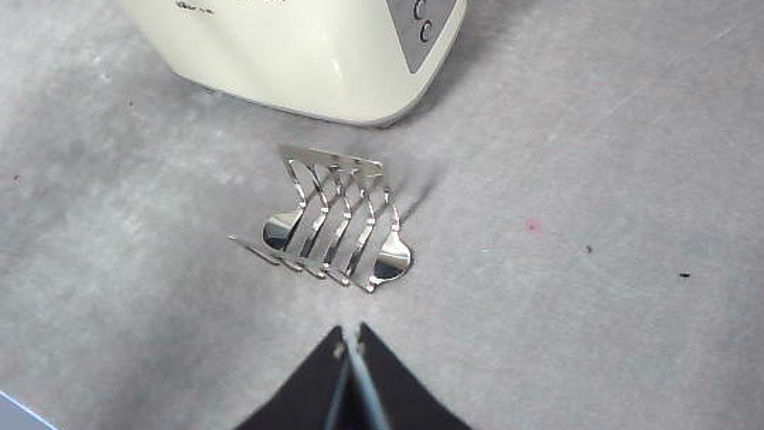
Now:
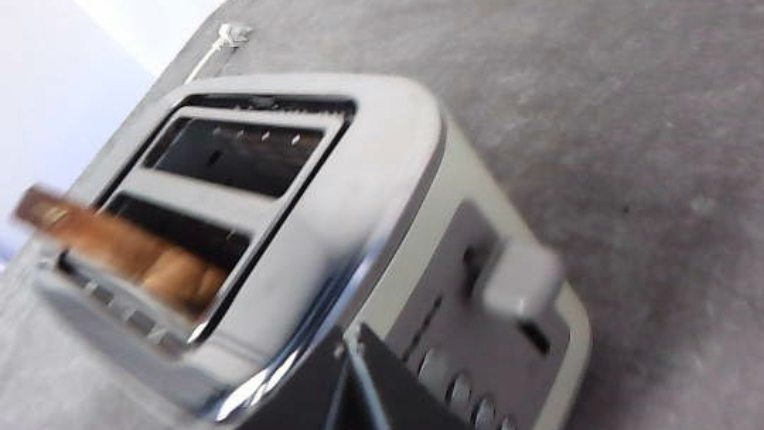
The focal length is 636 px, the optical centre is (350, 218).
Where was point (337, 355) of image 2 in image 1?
on the gripper
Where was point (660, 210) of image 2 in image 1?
out of view
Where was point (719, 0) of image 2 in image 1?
out of view
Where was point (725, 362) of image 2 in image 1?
[541, 18]
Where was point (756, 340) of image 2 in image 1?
[559, 5]
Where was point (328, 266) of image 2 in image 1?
out of view
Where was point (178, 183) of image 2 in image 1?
out of view
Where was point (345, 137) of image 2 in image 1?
out of view
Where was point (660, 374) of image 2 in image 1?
[503, 28]
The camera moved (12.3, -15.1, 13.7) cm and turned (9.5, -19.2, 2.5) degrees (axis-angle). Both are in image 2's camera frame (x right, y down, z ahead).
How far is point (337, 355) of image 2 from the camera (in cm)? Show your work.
Same point in image 1: it moves with the camera, so can't triangulate
Estimated depth ≈ 11.3 cm
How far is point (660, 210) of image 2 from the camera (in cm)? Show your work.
Same point in image 1: out of view, so can't triangulate
Estimated depth ≈ 35.8 cm
